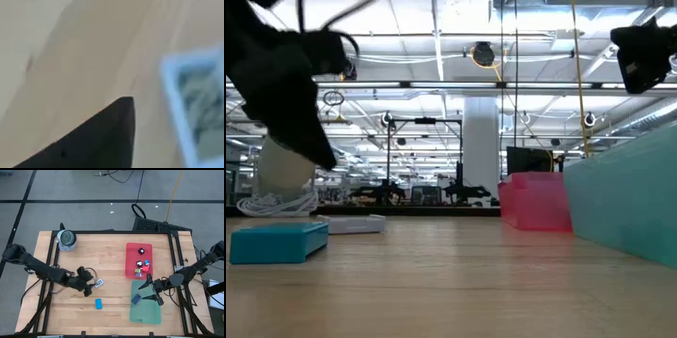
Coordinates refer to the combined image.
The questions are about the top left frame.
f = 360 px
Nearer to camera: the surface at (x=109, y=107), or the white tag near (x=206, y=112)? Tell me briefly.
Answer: The surface at (x=109, y=107) sits closer.
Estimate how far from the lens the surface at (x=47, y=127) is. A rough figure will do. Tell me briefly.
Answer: Close to 21 cm.
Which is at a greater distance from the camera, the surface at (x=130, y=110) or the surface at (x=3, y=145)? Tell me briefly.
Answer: The surface at (x=3, y=145), it's more distant.
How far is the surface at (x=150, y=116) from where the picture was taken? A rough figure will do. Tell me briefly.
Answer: I'd say 20 cm.
